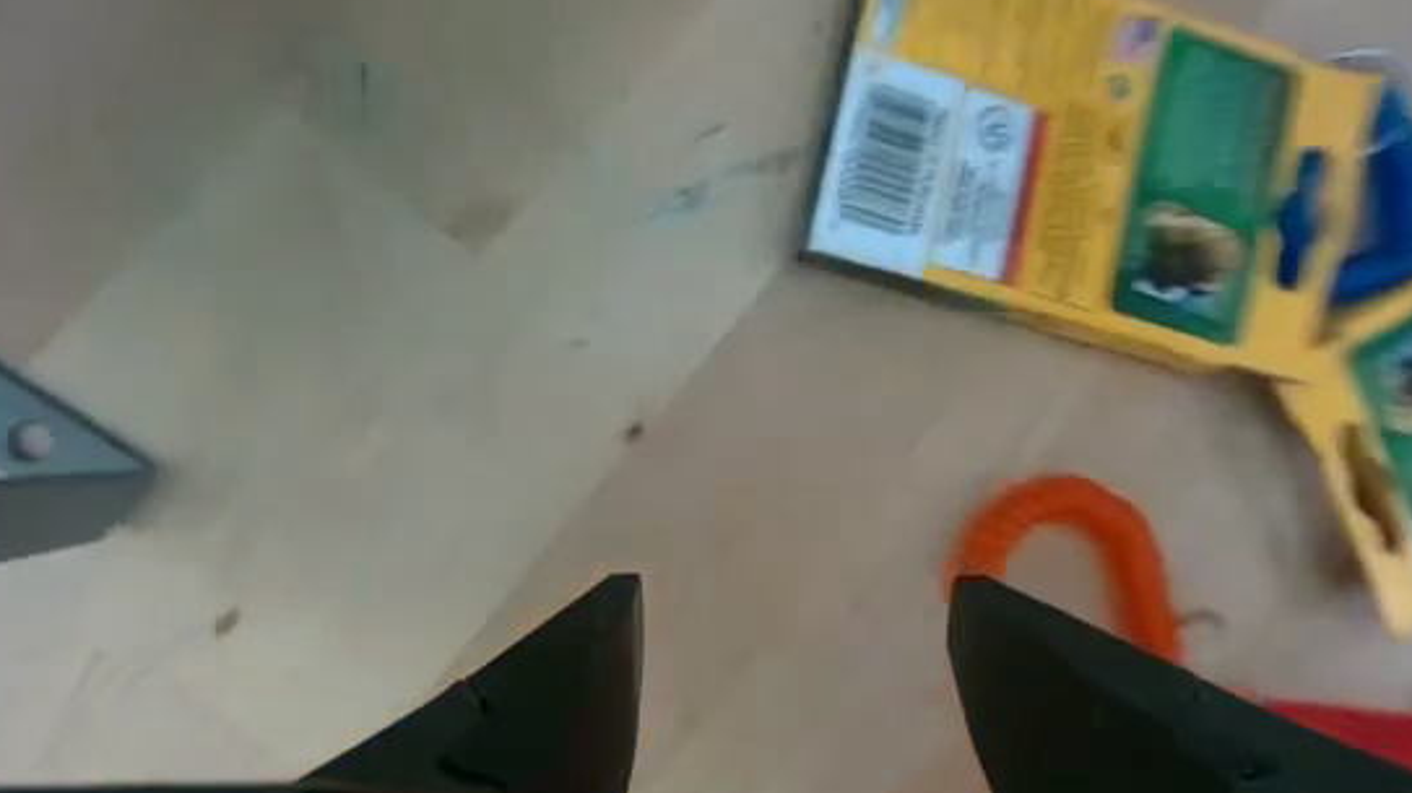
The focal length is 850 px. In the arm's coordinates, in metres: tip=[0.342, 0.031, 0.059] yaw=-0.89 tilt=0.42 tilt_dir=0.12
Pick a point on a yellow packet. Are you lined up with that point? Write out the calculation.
Yellow packet: at (1075, 133)
Spot straight below the gripper: (700, 550)
Error right in the image ≈ 0.076 m
Error up in the image ≈ 0.085 m
Image right, in the arm's axes = (cos(yaw), sin(yaw)) = (cos(-0.89), sin(-0.89)) = (0.629, -0.777)
Image up, in the arm's axes = (-sin(yaw), cos(yaw)) = (0.777, 0.629)
Move = error right × image right + error up × image up = 0.076 × (0.629, -0.777) + 0.085 × (0.777, 0.629) = (0.114, -0.006) m
Goal = tip + move = (0.342, 0.031) + (0.114, -0.006) = (0.456, 0.025) m
Distance to move = √(0.114² + (-0.006)²) = 0.114 m
Lined up (within 0.02 m)? 0.114 ≥ 0.02, so no
